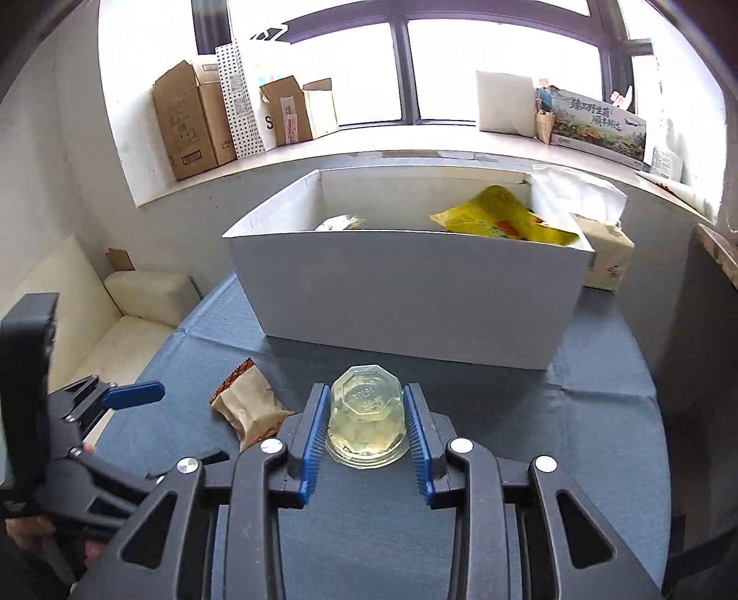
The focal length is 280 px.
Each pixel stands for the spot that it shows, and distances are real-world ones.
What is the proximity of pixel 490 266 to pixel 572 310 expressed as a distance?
0.247 ft

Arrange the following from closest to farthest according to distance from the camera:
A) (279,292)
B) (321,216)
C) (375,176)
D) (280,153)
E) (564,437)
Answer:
(564,437)
(279,292)
(375,176)
(321,216)
(280,153)

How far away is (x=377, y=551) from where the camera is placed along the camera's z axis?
13.4cm

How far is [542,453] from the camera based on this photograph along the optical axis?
0.528 feet

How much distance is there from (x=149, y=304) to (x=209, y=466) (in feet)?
3.233

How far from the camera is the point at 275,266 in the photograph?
0.723 ft

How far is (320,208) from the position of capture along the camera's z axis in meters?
0.381

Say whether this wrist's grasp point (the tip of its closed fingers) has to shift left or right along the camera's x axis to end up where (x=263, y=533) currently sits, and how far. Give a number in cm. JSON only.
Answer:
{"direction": "left", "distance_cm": 2.2}

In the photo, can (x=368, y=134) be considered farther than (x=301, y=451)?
Yes

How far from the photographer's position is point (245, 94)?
55.4 centimetres

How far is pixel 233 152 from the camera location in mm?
687

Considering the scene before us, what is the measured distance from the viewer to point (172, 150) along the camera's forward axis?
64.8 centimetres

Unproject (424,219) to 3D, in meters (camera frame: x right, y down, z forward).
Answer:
(0.081, -0.134, 0.355)

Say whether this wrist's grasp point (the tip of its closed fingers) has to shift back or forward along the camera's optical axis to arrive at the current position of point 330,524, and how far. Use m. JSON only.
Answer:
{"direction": "forward", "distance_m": 0.022}

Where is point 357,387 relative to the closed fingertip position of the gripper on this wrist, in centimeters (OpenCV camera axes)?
(-0.4, -0.8, -1.2)

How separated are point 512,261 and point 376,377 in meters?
0.114

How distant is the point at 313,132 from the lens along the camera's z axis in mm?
675

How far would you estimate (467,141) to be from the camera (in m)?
0.417

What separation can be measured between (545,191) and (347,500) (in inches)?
12.63

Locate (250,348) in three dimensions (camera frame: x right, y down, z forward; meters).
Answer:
(-0.120, 0.030, 0.284)

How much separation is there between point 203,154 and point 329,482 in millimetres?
892

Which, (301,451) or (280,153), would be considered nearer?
(301,451)

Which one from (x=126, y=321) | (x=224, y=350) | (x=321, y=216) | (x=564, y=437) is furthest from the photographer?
(x=126, y=321)

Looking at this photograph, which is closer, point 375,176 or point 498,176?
point 498,176

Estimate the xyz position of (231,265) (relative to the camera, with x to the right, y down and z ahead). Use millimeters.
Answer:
(-334, -137, 653)

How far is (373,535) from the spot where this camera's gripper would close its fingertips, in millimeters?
103
